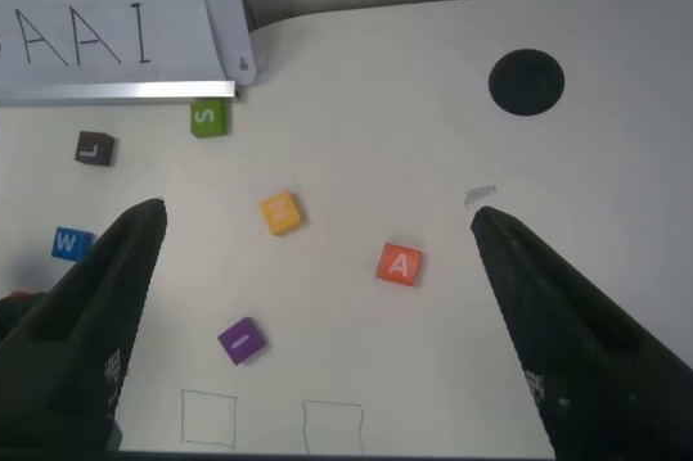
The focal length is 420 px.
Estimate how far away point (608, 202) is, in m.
0.331
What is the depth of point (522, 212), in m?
0.341
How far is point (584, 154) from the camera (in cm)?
33.8
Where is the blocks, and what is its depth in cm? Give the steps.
Pixel: (400, 266)
Endpoints: (380, 259), (420, 269)
Span in the image = sqrt((420 - 380)^2 + (269 - 259)^2) = 41 px
Real span ≈ 3.3 cm
Depth = focal length * real span / span in the image = 420 * 3.3 / 41 = 33.8 cm
